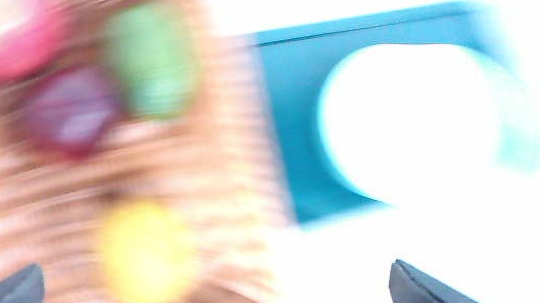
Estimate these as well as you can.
**Question:** Turn the image a quarter turn counterclockwise. Which of the red fruit at column 72, row 105 or the green fruit at column 150, row 53 would then be further right?
**Answer:** the red fruit

**Question:** If this photo were flipped upside down, would the red fruit at column 72, row 105 appear below the green fruit at column 150, row 53?
**Answer:** no

